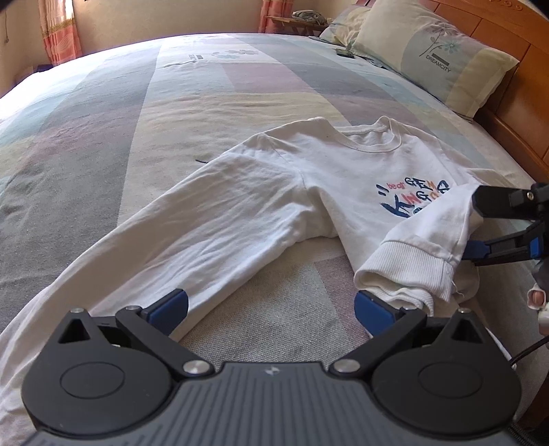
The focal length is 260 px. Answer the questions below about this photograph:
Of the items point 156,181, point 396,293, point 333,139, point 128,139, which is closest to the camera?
point 396,293

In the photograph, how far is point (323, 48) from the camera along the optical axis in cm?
94.5

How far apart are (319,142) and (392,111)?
0.286 metres

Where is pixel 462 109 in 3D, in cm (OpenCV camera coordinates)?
(65.4, -42.0, 62.5)

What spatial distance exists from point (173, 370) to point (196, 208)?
0.182 m

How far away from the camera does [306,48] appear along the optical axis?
2.852ft

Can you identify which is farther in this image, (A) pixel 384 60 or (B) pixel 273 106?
(A) pixel 384 60

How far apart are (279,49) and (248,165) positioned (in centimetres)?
77.5

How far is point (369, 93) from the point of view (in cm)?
53.8

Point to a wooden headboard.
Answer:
[515,109]

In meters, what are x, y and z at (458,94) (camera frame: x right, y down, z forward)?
(0.634, -0.469, 0.602)

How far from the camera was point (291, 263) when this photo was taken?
21.8 cm

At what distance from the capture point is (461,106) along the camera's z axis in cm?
62.0

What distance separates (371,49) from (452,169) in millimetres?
855

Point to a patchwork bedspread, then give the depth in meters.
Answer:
(171, 113), 0.354 meters

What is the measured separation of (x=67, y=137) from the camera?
0.989ft

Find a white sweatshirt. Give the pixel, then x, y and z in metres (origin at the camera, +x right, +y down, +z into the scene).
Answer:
(308, 191), at (0.036, -0.039, 0.245)

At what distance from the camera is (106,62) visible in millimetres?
625

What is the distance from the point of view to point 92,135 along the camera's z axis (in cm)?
30.6

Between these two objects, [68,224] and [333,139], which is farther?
[333,139]
